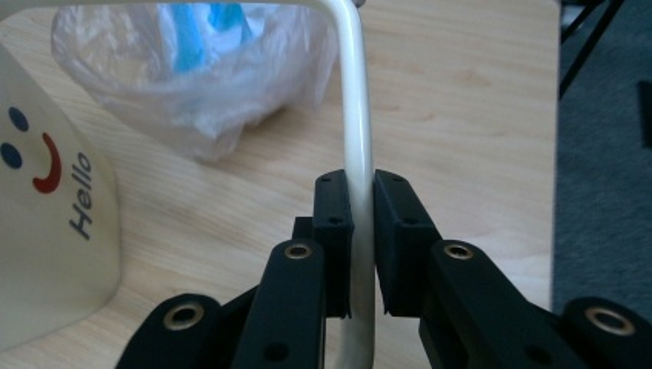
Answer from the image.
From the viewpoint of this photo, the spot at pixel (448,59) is 0.355 metres away.
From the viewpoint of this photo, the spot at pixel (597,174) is 1.056 metres away.
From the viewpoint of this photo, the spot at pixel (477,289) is 0.061 metres away.
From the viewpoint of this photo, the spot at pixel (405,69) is 0.348 metres away.
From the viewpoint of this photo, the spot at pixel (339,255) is 0.079 metres away.
